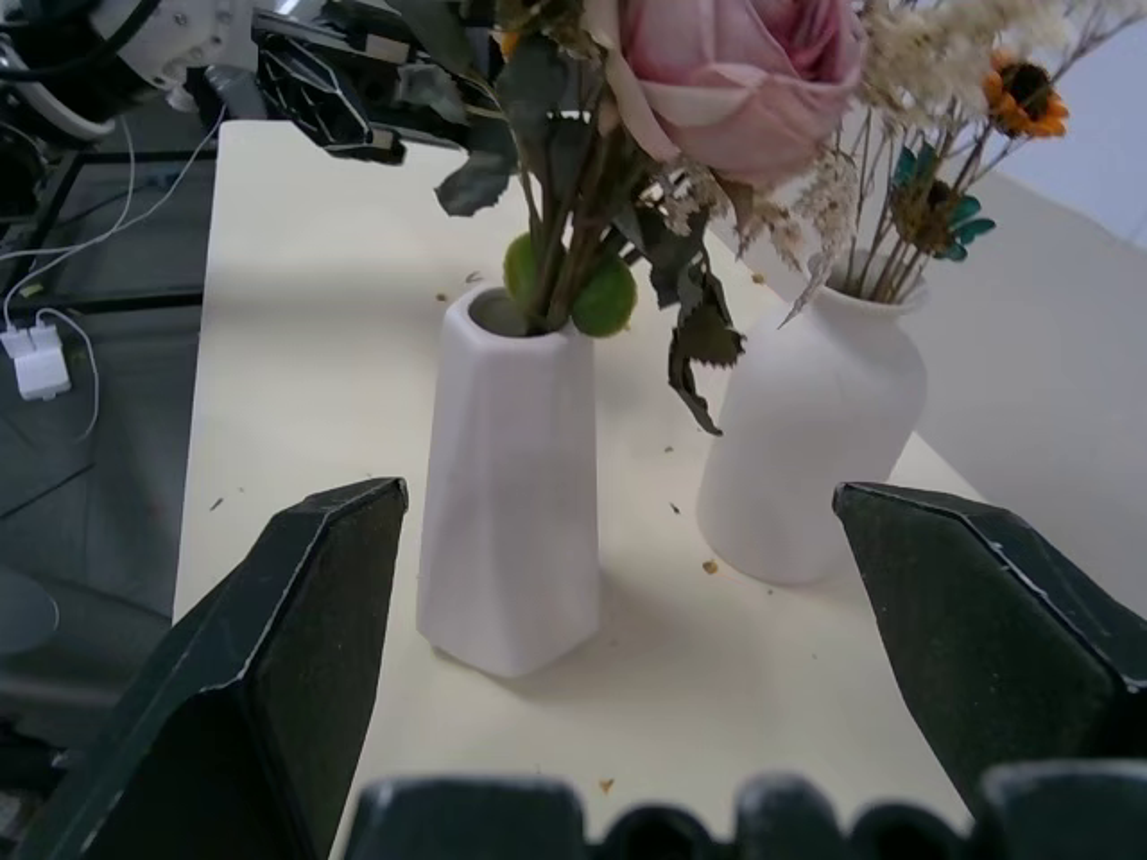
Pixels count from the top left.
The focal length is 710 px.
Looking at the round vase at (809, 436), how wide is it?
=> around 7.6 cm
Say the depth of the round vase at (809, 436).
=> around 28.2 cm
